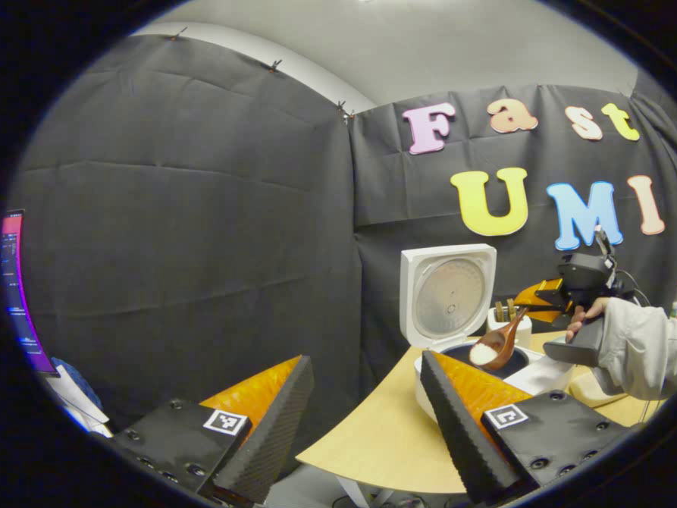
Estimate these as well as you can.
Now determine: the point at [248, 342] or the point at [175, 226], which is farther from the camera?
the point at [248, 342]
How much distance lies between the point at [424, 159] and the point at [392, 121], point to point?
15.2 in
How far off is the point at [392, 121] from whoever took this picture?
47.6 in
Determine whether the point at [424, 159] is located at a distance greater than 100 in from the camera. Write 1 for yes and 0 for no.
0
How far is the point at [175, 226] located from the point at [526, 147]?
57.3 in
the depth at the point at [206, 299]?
26.1 in
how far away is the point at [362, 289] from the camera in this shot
48.9 in
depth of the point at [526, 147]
30.4 in
